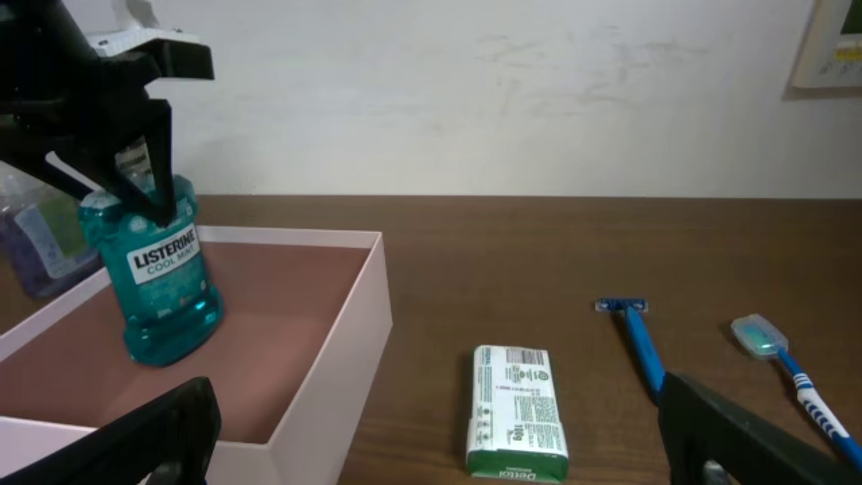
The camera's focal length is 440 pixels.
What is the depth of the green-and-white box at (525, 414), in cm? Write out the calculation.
Real span ≈ 5.1 cm
Edges: (472, 410), (558, 417)
Apparent span = √((558 - 472)² + (417 - 410)²) = 86 px
Distance from the camera = focal length × real span / apparent span = 440 × 5.1 / 86 = 26.1 cm
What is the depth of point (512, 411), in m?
0.264
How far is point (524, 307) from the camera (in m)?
0.398
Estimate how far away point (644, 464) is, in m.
0.259
